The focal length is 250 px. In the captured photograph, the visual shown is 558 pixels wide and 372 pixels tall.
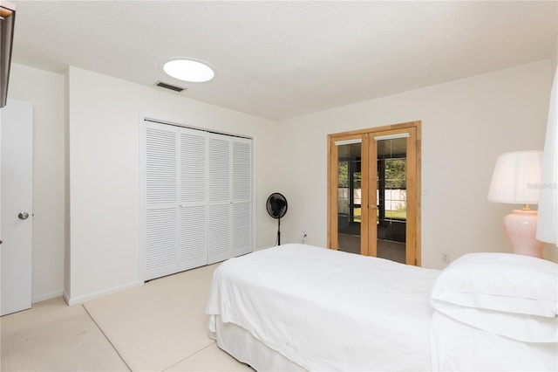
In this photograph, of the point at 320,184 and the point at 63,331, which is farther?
the point at 320,184

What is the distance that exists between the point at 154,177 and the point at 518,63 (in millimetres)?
4180

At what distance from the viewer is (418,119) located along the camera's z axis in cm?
322

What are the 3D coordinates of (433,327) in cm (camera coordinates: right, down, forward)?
(63, 57, 103)

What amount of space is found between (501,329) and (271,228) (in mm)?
3934

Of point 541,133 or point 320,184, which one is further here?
point 320,184

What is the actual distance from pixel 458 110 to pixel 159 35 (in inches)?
125

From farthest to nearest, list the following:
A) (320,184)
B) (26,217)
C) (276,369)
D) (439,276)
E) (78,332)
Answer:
(320,184) > (26,217) > (78,332) > (276,369) > (439,276)

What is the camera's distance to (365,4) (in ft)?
5.56

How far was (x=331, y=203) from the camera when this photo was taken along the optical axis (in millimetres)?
4062

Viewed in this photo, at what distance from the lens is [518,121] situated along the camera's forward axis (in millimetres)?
2613

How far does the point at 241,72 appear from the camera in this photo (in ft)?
8.90

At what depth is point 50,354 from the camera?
1.83 m

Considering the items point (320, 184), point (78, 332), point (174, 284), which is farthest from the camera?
point (320, 184)

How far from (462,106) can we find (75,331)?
441 centimetres

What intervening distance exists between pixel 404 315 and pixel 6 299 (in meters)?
3.39

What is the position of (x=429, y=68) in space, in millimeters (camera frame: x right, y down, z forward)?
(1559, -1215, 2637)

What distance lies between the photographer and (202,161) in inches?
148

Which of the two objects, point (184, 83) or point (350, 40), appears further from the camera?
point (184, 83)

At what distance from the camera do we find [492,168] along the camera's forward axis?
274cm

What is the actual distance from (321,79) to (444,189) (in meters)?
1.95

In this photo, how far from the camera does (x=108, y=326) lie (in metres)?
2.19

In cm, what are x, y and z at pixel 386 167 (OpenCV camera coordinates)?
(148, -26, 349)
